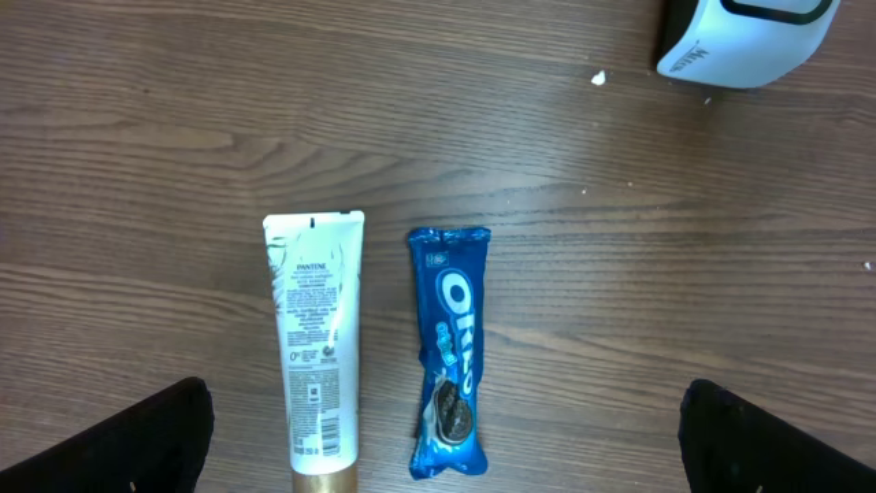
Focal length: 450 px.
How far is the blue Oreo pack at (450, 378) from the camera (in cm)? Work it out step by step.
Real span ≈ 17.5 cm
Edges: (450, 230), (450, 466)
Span in the image = 466 − 230 = 236 px
Depth = focal length × real span / span in the image = 450 × 17.5 / 236 = 33.4 cm
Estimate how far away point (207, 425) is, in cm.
9.5
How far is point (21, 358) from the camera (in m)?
0.351
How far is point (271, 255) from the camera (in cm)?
33.8
